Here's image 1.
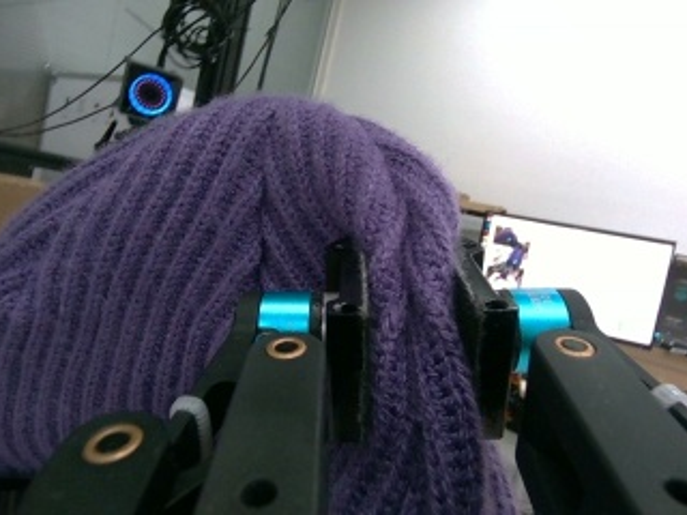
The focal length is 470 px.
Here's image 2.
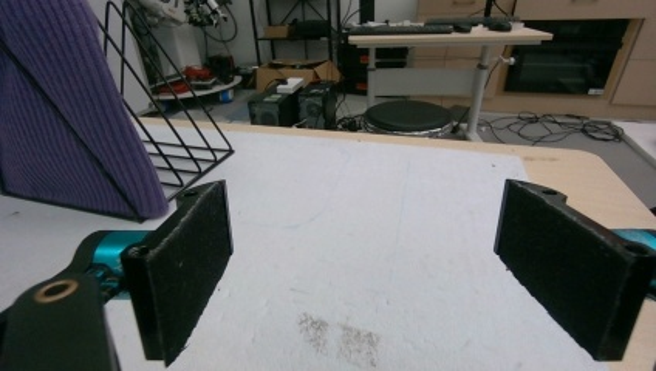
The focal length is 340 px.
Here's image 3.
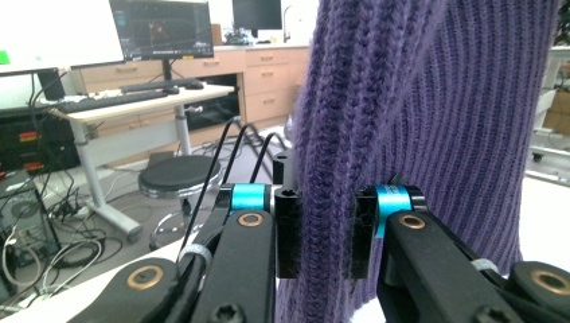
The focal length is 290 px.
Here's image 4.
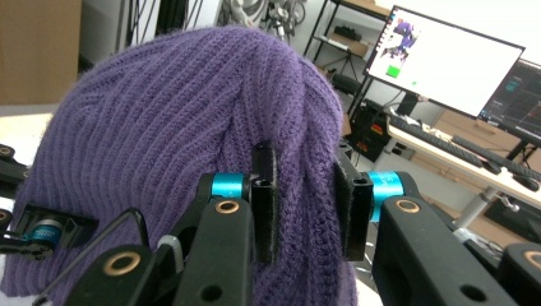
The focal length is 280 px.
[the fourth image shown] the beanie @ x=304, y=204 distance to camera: 9cm
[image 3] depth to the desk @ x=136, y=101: 133cm
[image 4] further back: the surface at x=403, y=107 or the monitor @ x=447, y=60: The surface at x=403, y=107
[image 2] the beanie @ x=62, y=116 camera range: 28cm
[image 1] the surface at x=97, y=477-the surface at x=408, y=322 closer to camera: The surface at x=97, y=477
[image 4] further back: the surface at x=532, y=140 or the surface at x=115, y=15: The surface at x=115, y=15
